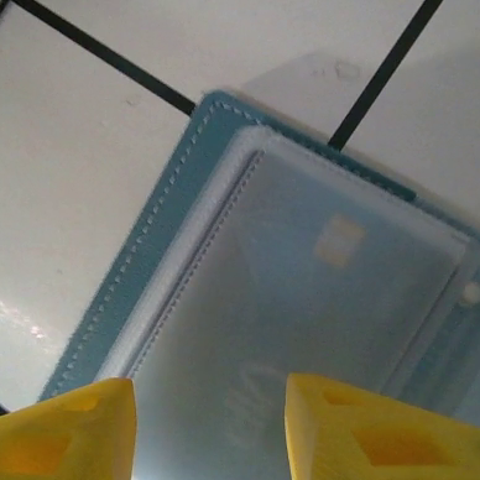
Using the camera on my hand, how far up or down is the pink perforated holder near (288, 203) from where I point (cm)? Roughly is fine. not found
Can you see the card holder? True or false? true
